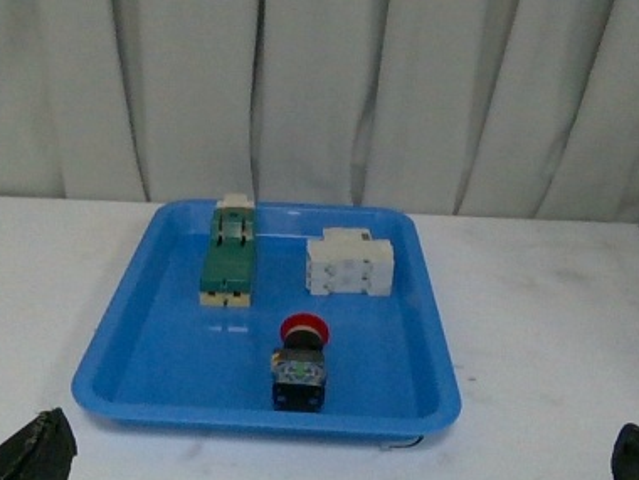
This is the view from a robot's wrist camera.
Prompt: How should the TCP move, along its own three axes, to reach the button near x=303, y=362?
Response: 1.5 centimetres right, 22.4 centimetres down, 30.8 centimetres forward.

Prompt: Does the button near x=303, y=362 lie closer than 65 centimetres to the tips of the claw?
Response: Yes.

